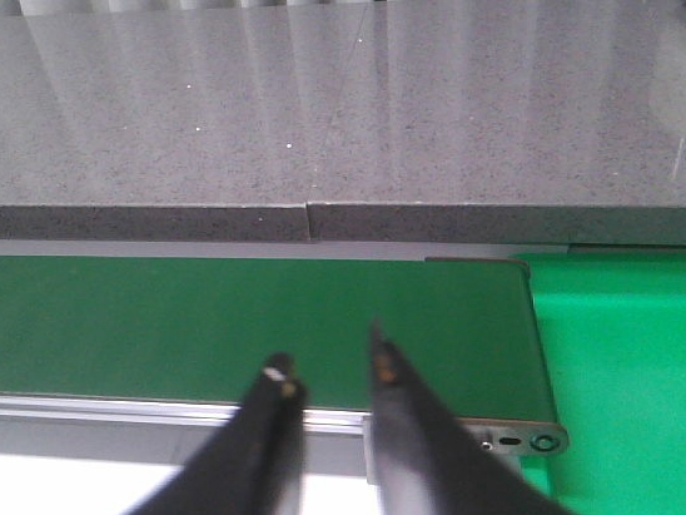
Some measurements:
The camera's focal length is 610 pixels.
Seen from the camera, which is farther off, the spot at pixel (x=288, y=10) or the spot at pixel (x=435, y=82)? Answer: The spot at pixel (x=288, y=10).
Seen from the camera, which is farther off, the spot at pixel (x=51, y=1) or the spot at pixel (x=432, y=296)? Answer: The spot at pixel (x=51, y=1).
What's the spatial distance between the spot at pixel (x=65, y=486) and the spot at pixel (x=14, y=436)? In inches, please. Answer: Approximately 2.8 in.
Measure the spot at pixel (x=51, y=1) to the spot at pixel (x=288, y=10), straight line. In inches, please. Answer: Approximately 17.8 in.
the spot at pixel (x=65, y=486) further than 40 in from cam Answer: Nope.
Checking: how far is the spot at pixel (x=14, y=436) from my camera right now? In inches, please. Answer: Approximately 18.6 in.
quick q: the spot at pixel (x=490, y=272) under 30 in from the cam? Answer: Yep.
